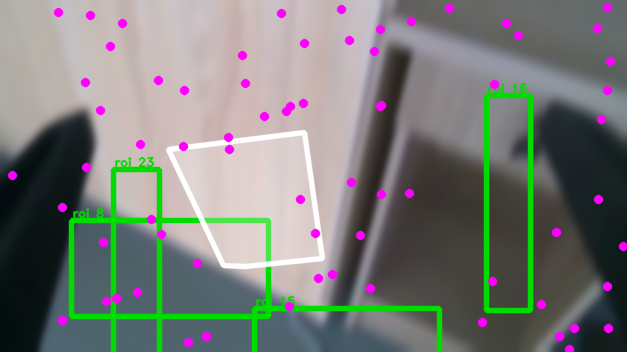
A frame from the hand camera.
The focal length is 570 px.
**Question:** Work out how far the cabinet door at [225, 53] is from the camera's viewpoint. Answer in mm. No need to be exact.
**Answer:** 672 millimetres

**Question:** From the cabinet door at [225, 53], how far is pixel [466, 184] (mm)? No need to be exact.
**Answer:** 644 millimetres

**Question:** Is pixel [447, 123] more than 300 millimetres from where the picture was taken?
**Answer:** yes

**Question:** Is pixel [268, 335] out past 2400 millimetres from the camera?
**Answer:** no

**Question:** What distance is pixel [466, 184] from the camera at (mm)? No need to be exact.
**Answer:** 1151 millimetres

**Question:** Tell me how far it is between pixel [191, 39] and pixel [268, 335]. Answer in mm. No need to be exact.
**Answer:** 607 millimetres

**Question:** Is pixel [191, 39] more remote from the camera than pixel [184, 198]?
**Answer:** no

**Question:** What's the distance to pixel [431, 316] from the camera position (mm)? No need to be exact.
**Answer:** 999 millimetres

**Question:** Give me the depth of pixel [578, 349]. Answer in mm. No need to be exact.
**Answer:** 1134 millimetres

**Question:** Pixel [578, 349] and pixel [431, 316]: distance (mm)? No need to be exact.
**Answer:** 336 millimetres

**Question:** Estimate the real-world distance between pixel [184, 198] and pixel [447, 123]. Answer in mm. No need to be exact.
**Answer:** 485 millimetres

